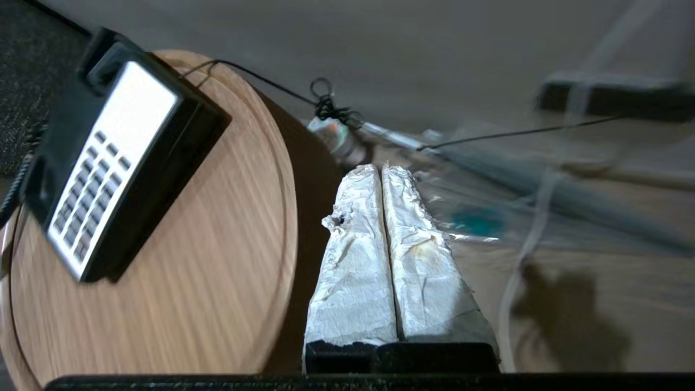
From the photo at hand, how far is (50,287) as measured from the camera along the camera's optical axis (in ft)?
1.299

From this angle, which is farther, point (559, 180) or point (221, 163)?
point (559, 180)

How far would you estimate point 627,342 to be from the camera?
667 mm

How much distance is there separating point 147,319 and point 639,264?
2.712 feet

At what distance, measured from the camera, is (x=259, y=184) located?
31.0 cm

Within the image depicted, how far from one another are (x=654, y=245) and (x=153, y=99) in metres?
0.819

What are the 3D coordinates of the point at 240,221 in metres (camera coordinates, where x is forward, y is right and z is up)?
(0.314, -0.095, -0.021)

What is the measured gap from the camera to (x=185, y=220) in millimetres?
337

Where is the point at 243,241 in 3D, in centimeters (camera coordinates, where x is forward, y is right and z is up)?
(30.9, -9.1, -3.8)

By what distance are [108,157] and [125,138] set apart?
0.028 m

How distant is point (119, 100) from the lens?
1.034 feet

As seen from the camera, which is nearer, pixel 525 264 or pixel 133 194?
pixel 133 194

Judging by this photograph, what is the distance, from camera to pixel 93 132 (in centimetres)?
32.9

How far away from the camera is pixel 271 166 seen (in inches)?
12.09

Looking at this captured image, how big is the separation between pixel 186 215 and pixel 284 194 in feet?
0.363

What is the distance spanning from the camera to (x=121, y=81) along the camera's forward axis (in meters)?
0.316

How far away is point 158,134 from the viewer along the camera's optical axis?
0.970 ft

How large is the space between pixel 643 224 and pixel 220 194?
2.348 ft

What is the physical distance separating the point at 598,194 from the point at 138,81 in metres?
0.721

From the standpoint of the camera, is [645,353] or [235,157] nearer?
[235,157]

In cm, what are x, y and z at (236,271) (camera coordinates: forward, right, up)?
(30.8, -9.7, -6.4)
